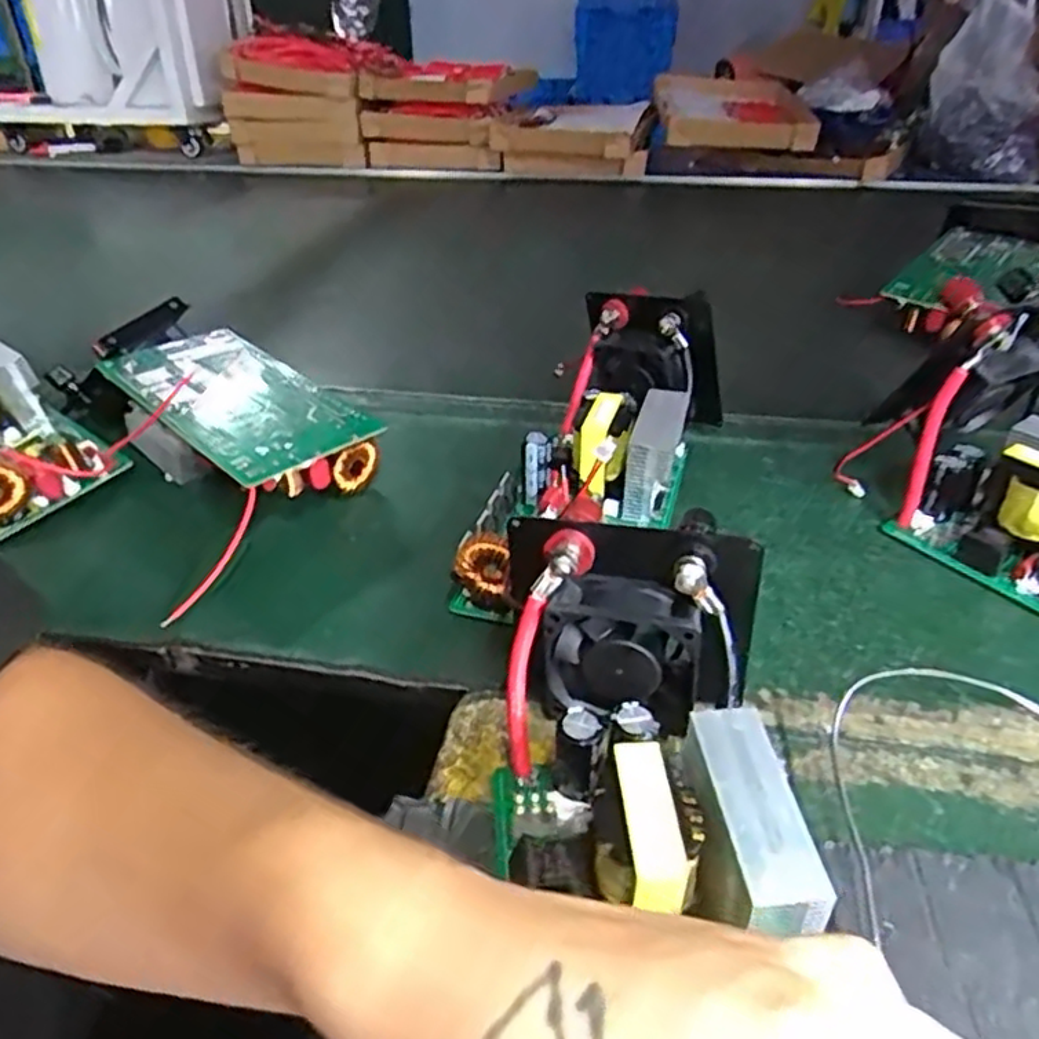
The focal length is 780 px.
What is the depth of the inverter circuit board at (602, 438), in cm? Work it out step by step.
Endpoints: (673, 296), (506, 623)
Physical size ≈ 21.3 cm
Size in the image = √((673 − 506)² + (623 − 296)²) = 367 px
Distance = focal length × physical size / size in the image = 780 × 21.3 / 367 = 45.3 cm
